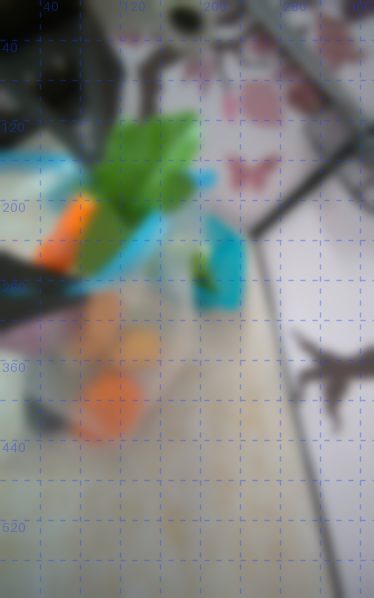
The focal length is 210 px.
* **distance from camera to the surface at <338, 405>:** 45.6 centimeters.
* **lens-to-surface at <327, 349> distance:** 51.6 centimeters.
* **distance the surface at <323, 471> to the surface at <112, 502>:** 39.9 centimeters.
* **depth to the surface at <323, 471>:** 42.6 centimeters.
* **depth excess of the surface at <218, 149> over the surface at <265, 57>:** 15.7 centimeters.
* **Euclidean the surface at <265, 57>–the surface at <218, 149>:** 22.1 centimeters.
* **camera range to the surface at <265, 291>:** 68.4 centimeters.
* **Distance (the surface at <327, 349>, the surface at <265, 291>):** 23.9 centimeters.
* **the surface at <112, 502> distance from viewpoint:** 24.7 centimeters.
